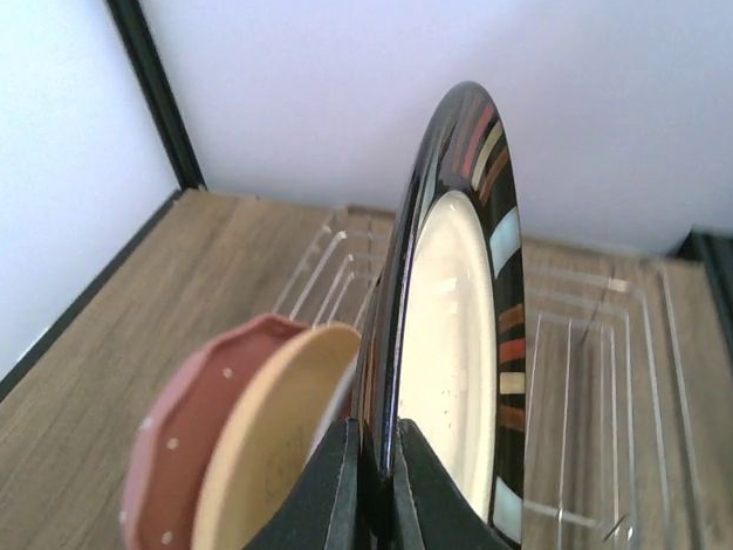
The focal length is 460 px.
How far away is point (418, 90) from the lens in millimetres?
554

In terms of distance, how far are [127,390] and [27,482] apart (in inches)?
4.21

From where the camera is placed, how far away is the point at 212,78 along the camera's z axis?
621 millimetres

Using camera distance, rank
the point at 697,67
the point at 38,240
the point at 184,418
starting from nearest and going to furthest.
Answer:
the point at 184,418 → the point at 697,67 → the point at 38,240

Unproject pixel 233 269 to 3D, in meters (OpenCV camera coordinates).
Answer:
(-0.166, -0.006, 0.574)

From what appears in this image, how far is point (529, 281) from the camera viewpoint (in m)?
0.536

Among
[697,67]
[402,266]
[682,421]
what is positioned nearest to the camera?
[402,266]

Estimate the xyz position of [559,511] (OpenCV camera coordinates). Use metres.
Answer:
(0.157, 0.193, 0.366)

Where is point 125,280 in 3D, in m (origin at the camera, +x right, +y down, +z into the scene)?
(-0.300, 0.007, 0.571)

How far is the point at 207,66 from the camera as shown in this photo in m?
0.610

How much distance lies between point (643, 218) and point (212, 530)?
60.7 cm

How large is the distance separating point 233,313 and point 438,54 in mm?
376

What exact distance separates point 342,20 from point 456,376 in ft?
1.536

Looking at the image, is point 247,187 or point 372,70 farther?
point 247,187

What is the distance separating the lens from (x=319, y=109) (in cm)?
60.8

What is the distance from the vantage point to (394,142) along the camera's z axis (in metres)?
0.611

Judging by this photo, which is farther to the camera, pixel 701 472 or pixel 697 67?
pixel 697 67

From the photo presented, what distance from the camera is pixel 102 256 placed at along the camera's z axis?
60.9 centimetres

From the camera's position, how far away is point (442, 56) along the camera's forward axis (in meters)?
0.519

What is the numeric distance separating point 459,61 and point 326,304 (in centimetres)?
31.5

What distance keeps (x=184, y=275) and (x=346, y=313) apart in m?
0.215

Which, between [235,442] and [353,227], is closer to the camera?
[235,442]

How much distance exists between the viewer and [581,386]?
1.445ft
